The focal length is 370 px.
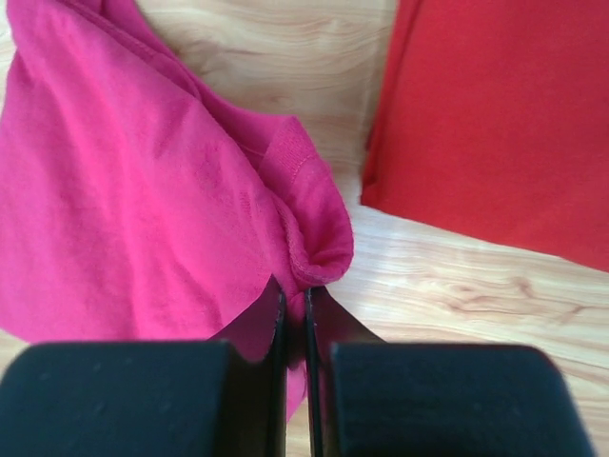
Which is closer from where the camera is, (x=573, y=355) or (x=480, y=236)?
(x=480, y=236)

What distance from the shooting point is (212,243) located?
7.64 inches

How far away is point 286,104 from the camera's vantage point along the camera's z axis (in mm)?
207

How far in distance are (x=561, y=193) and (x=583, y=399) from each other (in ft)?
0.545

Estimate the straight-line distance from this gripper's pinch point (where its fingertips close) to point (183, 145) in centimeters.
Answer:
9.0

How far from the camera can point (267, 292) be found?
0.379 ft

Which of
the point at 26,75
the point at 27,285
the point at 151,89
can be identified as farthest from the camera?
the point at 27,285

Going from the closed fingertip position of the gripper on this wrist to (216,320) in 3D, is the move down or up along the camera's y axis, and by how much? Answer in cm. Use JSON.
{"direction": "down", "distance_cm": 3.5}

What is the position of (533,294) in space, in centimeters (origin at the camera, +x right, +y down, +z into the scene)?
(15.2, 4.4, 23.7)

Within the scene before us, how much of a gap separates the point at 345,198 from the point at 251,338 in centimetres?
15.5

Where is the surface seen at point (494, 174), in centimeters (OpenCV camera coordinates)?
(10.9, -2.9, 20.6)

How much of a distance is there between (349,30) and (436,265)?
0.484 feet

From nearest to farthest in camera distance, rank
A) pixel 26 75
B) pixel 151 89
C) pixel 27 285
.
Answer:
1. pixel 151 89
2. pixel 26 75
3. pixel 27 285

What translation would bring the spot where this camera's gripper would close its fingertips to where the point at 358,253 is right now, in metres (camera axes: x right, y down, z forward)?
(0.038, -0.003, 0.087)

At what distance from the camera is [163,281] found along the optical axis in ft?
0.739

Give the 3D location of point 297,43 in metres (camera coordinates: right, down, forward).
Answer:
(-0.002, -0.098, 0.196)

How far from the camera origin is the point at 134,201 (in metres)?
0.217

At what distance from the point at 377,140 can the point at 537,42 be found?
0.299 ft

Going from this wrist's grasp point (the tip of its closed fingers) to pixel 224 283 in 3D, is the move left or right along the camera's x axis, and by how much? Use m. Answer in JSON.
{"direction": "left", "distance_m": 0.041}

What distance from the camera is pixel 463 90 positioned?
19.4 centimetres

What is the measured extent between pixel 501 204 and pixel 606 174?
5.4 centimetres

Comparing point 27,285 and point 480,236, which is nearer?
point 480,236

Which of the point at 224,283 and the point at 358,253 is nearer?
the point at 224,283

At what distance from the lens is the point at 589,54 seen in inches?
7.19

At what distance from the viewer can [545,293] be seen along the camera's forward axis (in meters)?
0.236

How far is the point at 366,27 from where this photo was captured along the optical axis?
19.0cm

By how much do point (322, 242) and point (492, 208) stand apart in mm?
132
